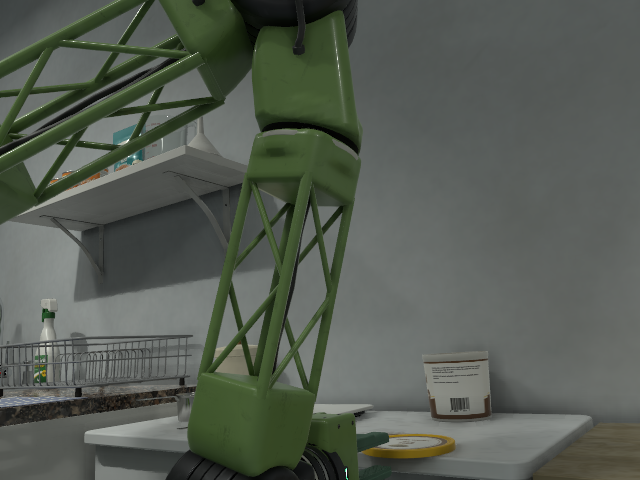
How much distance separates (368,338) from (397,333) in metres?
0.069

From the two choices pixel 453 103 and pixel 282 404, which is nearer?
pixel 282 404

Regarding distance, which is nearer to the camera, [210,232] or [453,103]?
[453,103]

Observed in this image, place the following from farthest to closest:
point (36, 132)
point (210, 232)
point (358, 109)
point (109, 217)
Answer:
point (109, 217) > point (210, 232) > point (358, 109) > point (36, 132)

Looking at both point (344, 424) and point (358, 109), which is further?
point (358, 109)

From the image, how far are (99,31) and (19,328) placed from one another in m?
1.097

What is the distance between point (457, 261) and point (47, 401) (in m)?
0.839

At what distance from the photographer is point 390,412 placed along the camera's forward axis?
106.2cm

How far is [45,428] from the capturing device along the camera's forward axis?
1.027 m

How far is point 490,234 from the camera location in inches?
40.10

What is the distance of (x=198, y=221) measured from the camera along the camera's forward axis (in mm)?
1499

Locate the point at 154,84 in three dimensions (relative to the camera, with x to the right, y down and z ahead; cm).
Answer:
(-14.0, -13.2, 46.8)

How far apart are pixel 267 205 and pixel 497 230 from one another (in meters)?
0.574

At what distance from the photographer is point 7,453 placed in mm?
968

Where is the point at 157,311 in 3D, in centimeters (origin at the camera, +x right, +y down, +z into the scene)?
(-45.7, 20.1, 155.4)

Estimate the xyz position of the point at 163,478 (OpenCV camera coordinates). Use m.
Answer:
(-0.265, 0.404, 0.936)

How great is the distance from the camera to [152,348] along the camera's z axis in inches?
59.41

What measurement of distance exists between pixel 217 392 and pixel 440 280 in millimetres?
708

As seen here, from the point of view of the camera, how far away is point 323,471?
0.499 metres

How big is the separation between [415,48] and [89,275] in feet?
4.061

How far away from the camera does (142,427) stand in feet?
3.467

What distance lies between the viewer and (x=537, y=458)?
0.610 meters

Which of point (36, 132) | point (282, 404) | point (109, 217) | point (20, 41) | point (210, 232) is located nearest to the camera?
point (282, 404)
